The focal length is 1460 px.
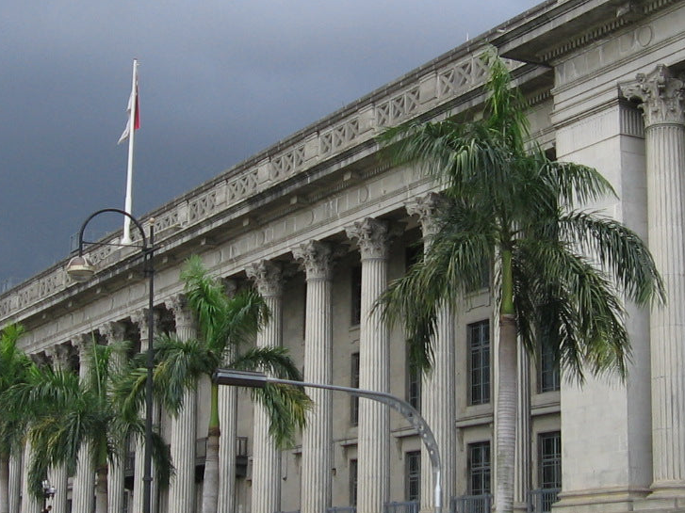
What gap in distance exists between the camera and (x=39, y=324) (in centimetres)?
7673

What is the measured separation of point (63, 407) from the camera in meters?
49.3

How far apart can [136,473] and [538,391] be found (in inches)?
1116

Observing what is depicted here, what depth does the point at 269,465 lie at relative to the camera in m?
52.7

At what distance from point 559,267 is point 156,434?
21505mm

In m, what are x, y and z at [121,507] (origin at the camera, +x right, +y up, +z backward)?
(-10.53, -11.97, -69.67)

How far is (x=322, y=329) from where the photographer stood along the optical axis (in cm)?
5088

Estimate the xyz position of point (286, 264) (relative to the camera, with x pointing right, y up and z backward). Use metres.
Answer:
(-2.08, -0.28, -54.74)

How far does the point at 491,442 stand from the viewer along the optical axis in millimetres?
44049

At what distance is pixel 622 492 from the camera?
34.1 metres

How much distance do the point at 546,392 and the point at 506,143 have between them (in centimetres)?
1517

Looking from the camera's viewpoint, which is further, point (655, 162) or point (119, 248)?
point (119, 248)

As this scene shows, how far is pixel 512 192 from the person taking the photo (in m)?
28.0

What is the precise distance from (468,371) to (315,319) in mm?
7448

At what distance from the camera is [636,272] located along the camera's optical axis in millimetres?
28737

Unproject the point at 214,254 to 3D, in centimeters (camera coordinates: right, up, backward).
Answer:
(-514, 7, -5861)

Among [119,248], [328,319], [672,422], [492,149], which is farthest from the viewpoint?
[119,248]

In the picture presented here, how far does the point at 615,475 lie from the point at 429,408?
10.2 metres

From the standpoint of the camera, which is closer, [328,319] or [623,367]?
[623,367]

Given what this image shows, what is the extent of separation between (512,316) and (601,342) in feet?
5.90

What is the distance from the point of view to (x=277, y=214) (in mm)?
53893

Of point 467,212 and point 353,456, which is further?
point 353,456

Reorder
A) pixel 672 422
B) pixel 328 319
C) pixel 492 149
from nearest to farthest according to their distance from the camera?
pixel 492 149 < pixel 672 422 < pixel 328 319
